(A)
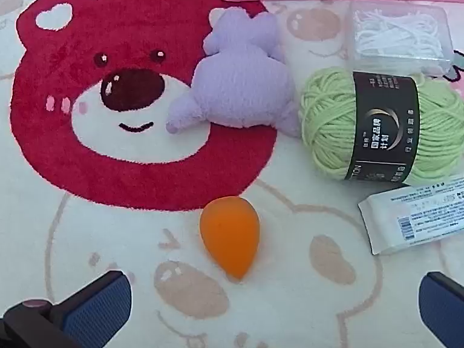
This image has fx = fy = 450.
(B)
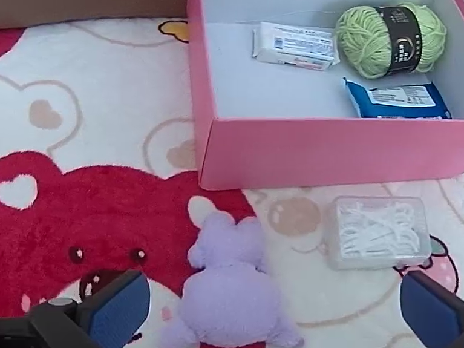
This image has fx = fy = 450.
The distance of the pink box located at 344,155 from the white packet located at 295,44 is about 6.1 inches.
